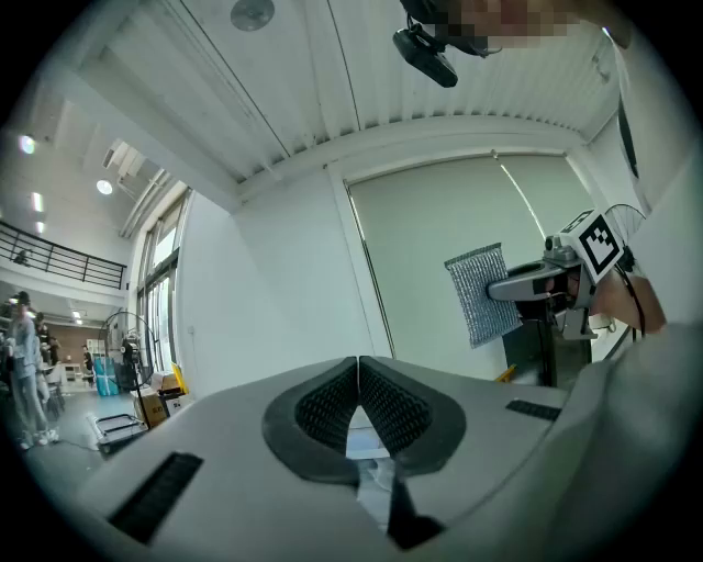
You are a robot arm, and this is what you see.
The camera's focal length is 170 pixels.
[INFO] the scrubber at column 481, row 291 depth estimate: 202 mm
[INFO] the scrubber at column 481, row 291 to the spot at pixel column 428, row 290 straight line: 1086 mm
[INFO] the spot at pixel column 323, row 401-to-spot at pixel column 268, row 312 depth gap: 1146 mm
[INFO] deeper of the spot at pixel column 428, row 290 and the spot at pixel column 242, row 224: the spot at pixel column 242, row 224
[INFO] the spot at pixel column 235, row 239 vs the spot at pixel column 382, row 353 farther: the spot at pixel column 235, row 239
